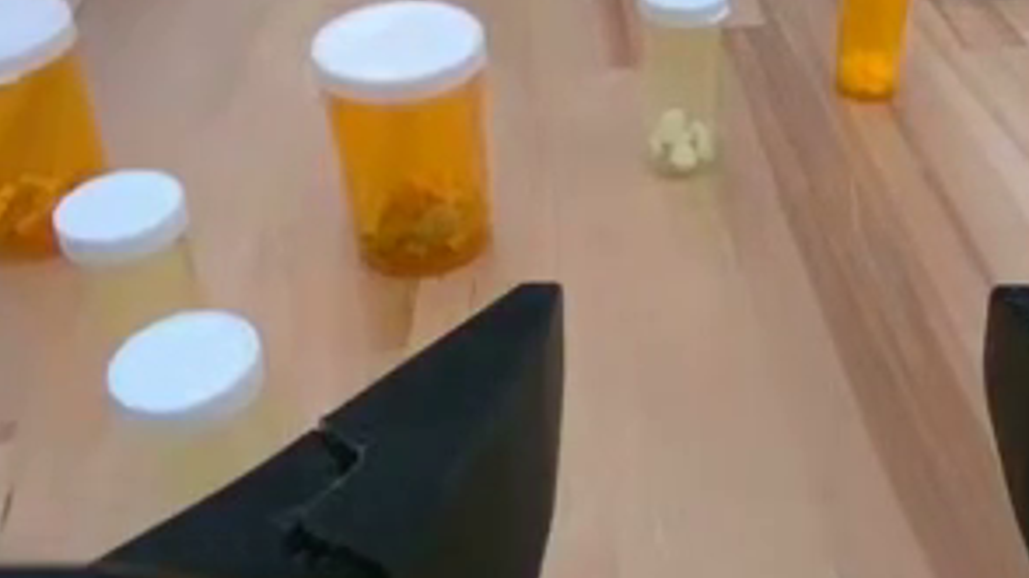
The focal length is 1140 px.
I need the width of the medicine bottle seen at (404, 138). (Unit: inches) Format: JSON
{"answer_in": 1.6}
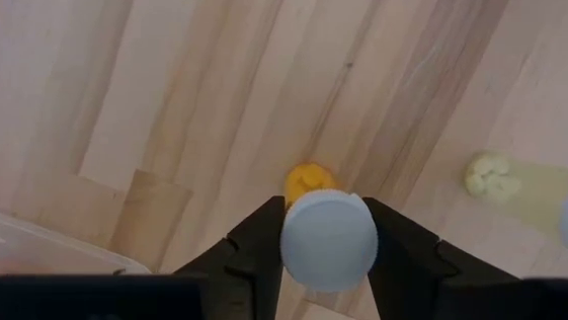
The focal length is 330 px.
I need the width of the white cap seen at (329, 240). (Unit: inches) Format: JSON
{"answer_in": 1.0}
